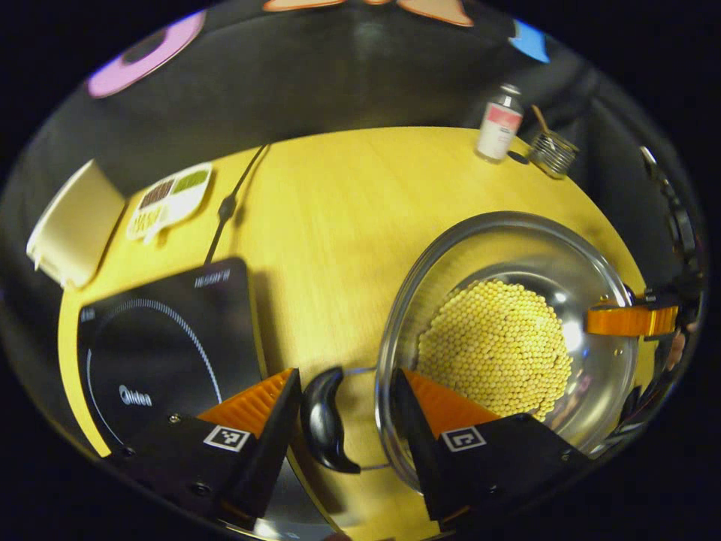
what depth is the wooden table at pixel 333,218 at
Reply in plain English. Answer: It's 26.3 centimetres away.
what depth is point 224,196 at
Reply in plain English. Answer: It's 28.3 centimetres away.
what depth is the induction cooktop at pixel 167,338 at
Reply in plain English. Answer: It's 13.2 centimetres away.
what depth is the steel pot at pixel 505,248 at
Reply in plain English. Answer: It's 17.1 centimetres away.
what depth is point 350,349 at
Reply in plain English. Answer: It's 18.8 centimetres away.
